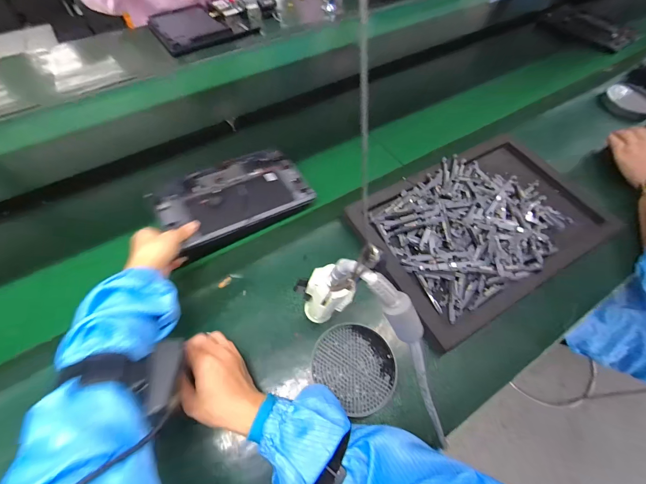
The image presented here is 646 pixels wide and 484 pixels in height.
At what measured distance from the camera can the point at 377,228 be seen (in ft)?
1.655

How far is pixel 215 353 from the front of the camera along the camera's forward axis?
348mm

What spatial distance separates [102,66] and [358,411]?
1.120 metres

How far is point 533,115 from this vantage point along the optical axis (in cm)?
67.4

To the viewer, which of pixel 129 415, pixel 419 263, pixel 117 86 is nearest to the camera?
pixel 129 415

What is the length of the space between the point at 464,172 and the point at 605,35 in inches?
30.09

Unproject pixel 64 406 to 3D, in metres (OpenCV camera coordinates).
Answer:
(-0.216, 0.137, 0.242)

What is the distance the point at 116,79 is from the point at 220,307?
2.578ft

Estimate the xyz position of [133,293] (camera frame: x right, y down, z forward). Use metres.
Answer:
(-0.218, 0.059, 0.333)

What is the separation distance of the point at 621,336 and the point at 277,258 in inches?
27.43

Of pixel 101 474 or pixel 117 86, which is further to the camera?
pixel 117 86

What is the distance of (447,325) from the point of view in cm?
42.6

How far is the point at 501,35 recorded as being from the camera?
890 millimetres

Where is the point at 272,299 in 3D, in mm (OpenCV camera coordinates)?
(-81, 91, 462)

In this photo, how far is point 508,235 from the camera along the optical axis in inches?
18.13

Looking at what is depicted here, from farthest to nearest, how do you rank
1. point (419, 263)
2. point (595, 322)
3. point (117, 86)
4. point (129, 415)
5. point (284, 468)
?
point (117, 86), point (595, 322), point (419, 263), point (284, 468), point (129, 415)

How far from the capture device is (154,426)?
0.877 ft

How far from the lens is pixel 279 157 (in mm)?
590

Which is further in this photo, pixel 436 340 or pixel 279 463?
pixel 436 340

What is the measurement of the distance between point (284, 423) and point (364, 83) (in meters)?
0.834

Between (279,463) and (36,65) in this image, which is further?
(36,65)

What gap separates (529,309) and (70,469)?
532mm

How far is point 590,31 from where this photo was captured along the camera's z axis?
0.863 meters
